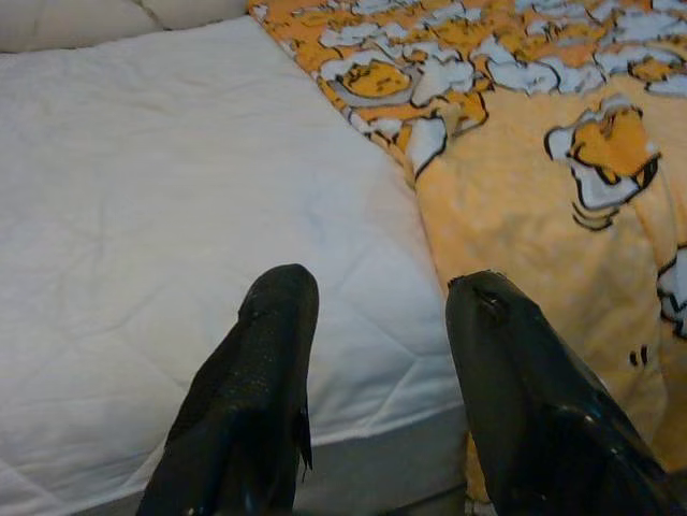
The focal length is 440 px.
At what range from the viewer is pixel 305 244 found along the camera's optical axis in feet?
1.427

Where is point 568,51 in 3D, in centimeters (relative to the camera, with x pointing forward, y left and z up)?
(76.1, -38.6, 37.0)

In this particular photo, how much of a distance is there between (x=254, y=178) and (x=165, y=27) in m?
0.861

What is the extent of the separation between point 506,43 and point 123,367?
2.670ft

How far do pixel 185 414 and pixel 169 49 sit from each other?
109.6 centimetres

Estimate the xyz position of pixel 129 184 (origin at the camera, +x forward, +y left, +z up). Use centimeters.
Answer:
(53.8, 27.0, 9.6)

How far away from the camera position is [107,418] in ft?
1.110

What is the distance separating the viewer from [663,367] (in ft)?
1.479

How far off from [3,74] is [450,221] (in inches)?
39.91

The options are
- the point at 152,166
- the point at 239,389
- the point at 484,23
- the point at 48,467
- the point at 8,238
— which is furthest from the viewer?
the point at 484,23

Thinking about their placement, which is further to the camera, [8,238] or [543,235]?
[8,238]

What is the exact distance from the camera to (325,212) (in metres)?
0.471

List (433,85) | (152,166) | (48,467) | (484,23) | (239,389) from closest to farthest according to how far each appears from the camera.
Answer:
(239,389) < (48,467) < (152,166) < (433,85) < (484,23)

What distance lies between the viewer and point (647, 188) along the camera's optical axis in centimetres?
44.0

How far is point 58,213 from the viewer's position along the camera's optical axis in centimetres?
50.0

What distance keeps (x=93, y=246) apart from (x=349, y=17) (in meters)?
0.882

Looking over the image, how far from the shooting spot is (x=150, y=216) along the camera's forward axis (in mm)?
483

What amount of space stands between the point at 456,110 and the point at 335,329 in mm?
327

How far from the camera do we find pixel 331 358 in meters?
0.373

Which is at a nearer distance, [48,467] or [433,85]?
[48,467]

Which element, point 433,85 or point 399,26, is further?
point 399,26

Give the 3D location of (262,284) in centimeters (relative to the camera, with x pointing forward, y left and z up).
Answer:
(8.9, 1.7, -0.5)

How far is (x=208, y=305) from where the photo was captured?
38.8cm
